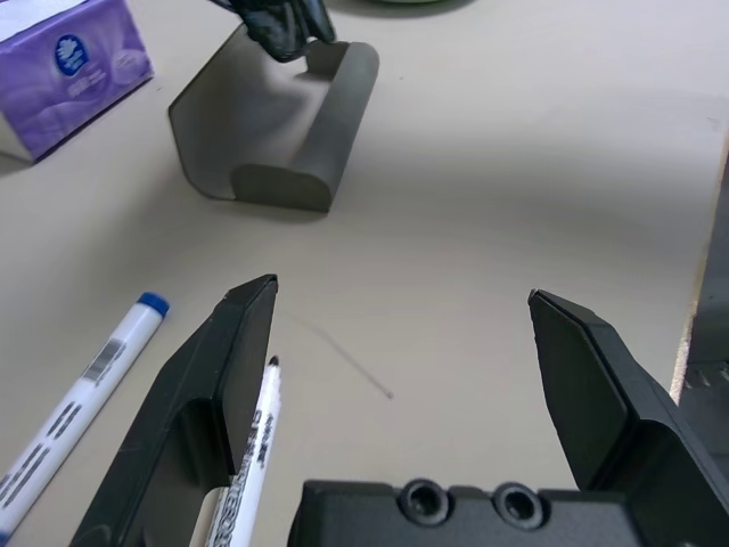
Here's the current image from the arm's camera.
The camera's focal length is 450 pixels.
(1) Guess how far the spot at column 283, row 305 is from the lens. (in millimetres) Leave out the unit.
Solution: 215
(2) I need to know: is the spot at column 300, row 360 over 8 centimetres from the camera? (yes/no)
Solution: Yes
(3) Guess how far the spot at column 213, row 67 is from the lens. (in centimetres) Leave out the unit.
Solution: 25.5
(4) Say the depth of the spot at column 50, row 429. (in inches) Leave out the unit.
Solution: 6.5
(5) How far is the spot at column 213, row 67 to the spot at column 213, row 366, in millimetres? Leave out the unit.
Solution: 226
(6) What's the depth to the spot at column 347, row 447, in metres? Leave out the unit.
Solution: 0.174
